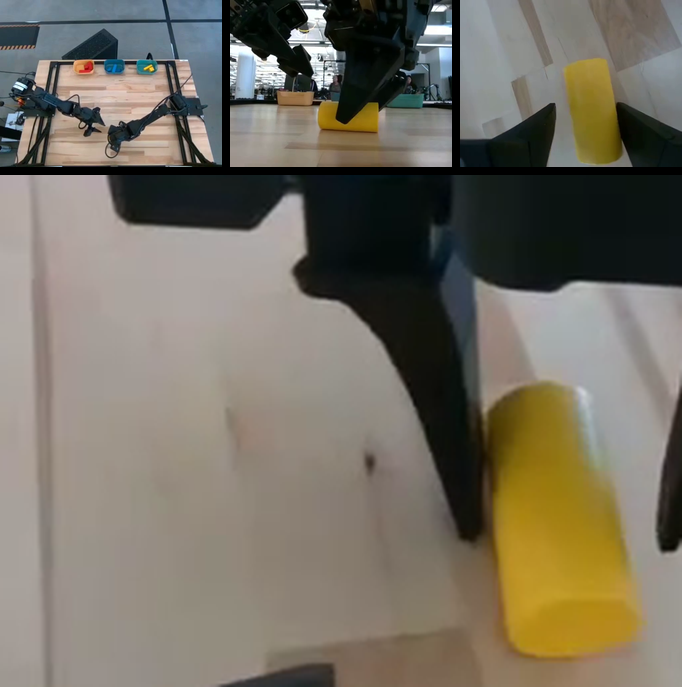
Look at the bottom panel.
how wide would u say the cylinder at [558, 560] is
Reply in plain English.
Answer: For the cylinder at [558, 560], the width is 3.0 cm.
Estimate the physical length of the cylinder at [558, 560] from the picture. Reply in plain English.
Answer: At its longest, the cylinder at [558, 560] measures roughly 6.9 cm.
